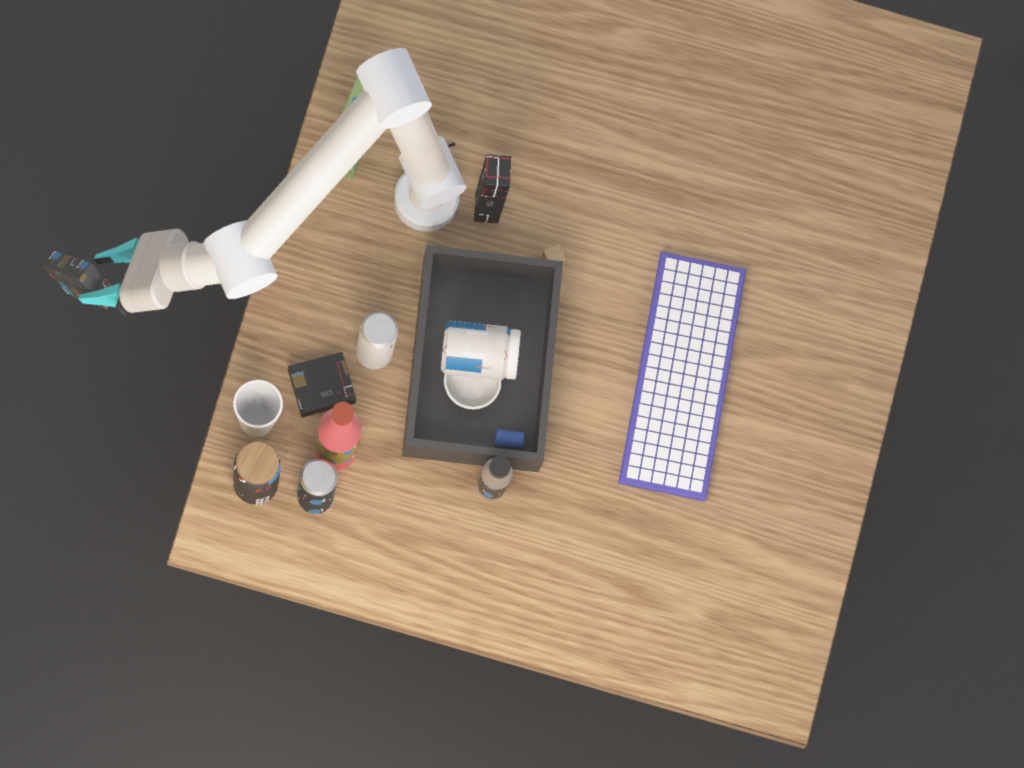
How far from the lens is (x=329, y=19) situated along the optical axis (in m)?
5.374

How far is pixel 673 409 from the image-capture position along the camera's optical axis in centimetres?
460.9

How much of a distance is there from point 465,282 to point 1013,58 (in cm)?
132.9

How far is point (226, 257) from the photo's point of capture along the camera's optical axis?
162.77 inches

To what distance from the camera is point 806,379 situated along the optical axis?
4.654m

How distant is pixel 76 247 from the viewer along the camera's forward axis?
205.99 inches

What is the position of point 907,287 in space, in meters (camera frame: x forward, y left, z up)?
(4.705, -0.590, 0.144)

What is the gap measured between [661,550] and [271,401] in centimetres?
60.4

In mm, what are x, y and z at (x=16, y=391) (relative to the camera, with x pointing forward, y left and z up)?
(5163, 812, -12)

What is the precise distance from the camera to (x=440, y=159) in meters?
4.404

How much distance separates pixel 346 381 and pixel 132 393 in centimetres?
73.2

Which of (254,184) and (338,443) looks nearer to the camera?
(338,443)

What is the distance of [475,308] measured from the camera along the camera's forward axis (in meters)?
4.629

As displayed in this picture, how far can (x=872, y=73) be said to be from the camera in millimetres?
4784

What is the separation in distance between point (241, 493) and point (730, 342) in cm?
75.6

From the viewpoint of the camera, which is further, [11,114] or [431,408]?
[11,114]

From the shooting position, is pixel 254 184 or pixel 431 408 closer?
pixel 431 408
